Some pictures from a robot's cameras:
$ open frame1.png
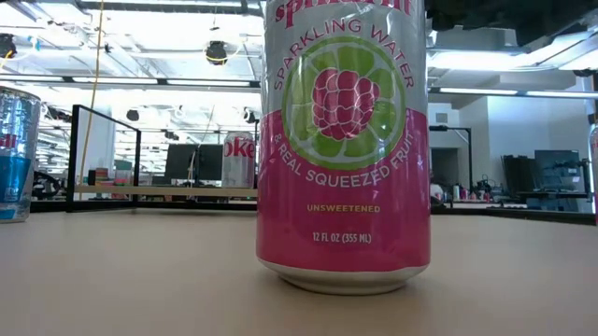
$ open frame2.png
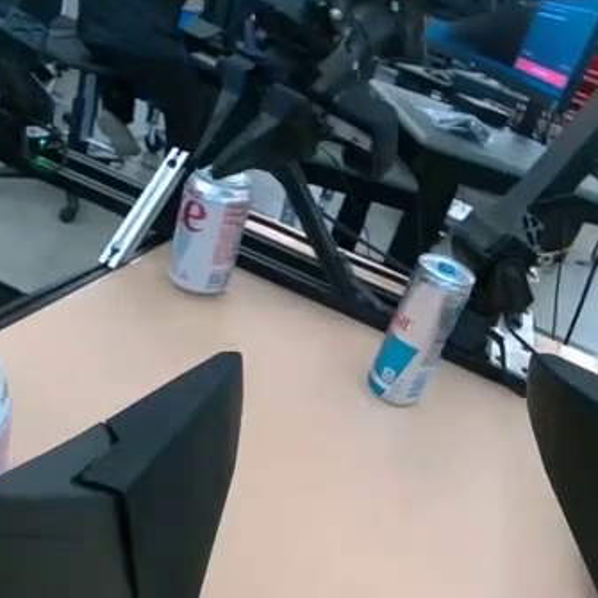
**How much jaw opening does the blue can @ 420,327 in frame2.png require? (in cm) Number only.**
5.1

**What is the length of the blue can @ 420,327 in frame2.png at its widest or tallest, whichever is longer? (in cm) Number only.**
14.8

